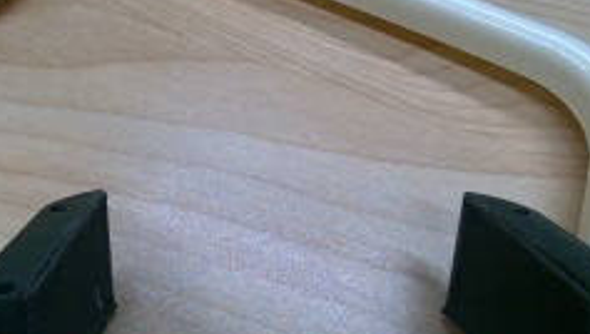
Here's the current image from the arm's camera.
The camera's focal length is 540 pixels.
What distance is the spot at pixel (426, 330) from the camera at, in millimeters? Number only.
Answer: 106
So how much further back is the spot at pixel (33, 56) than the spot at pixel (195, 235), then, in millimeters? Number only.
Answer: 22
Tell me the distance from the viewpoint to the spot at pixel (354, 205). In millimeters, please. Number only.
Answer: 119
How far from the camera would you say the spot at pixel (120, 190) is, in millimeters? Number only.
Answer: 115
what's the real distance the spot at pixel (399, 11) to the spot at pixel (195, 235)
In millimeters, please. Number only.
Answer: 77
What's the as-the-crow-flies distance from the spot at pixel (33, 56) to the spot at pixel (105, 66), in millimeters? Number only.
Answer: 19
